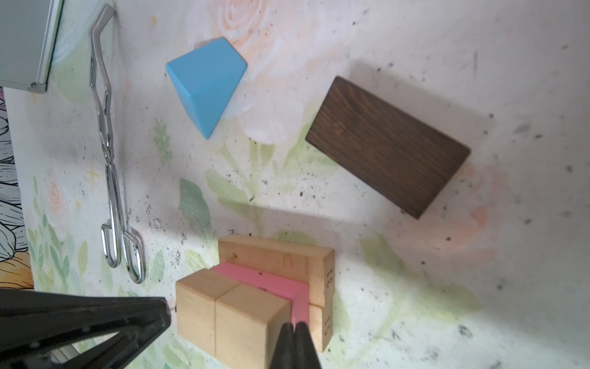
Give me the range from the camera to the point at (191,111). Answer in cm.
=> approximately 15.1 centimetres
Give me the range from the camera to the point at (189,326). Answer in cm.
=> approximately 11.4 centimetres
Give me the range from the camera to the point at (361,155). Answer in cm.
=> approximately 10.2 centimetres
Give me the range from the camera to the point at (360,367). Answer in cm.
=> approximately 12.3 centimetres
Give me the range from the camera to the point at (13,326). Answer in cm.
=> approximately 8.9 centimetres
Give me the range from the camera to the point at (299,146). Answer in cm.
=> approximately 13.3 centimetres
